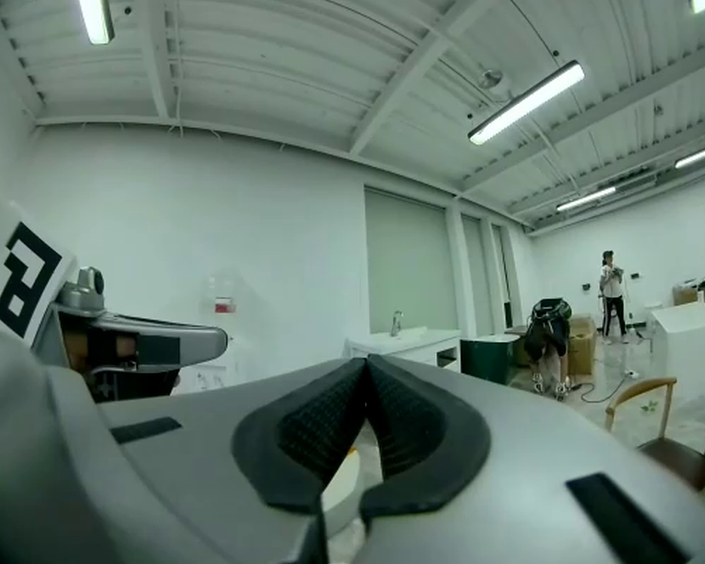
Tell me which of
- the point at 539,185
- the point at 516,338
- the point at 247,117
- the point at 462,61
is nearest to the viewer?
the point at 462,61

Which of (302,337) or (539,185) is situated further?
(539,185)

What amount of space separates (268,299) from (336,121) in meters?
1.793

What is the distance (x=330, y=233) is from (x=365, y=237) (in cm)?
38.5

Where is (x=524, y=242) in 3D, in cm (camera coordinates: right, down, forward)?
(376.4, -77.4, 373.2)

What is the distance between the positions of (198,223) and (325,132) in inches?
58.93

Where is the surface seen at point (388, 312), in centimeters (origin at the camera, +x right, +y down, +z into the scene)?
(38.4, 33.3, 228.7)

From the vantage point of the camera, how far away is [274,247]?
1.766 m

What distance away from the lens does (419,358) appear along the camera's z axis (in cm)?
168.0

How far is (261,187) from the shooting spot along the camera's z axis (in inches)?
69.21

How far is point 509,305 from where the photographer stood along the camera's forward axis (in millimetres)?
3476

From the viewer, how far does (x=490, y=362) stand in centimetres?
197.1

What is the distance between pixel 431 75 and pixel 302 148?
4.773 feet

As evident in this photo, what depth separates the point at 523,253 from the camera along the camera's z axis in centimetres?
360.3

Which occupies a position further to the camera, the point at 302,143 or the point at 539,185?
the point at 539,185

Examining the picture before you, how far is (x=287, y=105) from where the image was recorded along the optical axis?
1.511m

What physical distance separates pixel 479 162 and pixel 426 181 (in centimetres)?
80.9

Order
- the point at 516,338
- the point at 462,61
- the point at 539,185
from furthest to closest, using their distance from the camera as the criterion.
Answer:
the point at 539,185 > the point at 516,338 > the point at 462,61

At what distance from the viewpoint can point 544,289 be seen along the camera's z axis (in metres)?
3.640

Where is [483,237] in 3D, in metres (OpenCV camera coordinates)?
(2.335, -0.740, 3.294)

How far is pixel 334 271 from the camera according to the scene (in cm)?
197.0

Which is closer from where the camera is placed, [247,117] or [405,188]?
[247,117]

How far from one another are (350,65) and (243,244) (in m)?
1.691
